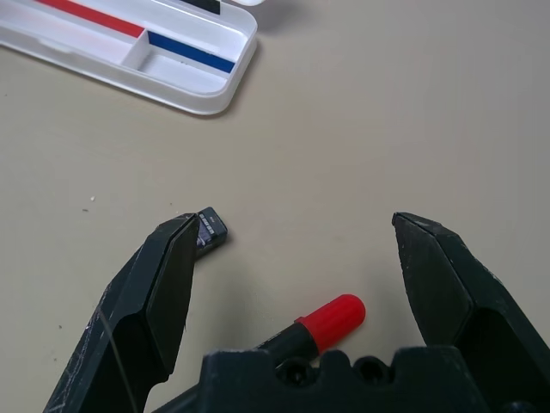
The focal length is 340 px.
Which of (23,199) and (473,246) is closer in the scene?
(23,199)

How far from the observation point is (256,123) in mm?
218

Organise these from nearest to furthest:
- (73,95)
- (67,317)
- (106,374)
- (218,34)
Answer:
(106,374) < (67,317) < (73,95) < (218,34)

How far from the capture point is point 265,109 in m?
0.225

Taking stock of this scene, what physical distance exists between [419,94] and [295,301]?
0.187 meters

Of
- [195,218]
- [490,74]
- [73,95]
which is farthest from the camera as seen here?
[490,74]

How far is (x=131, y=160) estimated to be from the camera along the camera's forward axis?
192 millimetres

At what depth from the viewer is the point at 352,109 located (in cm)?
23.8

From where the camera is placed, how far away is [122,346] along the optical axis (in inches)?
2.84

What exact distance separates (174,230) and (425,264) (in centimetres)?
7.6

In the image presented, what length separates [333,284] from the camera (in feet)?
0.597

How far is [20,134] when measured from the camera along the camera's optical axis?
18.5 cm

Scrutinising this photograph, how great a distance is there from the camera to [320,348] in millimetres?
154

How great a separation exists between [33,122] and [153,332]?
0.560ft

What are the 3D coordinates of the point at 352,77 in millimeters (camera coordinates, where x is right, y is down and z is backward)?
(62, -97, -252)

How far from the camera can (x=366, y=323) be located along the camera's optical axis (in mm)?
176

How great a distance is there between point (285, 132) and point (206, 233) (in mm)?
91

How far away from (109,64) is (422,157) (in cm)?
20.7

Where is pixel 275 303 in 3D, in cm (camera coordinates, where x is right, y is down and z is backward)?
(0.3, 4.9, -17.3)

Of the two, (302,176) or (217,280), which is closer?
(217,280)

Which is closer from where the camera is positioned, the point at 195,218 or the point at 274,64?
the point at 195,218

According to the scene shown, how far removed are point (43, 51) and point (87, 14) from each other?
44 mm

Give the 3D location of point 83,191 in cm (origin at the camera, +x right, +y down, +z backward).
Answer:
(-10.0, -0.8, -18.0)
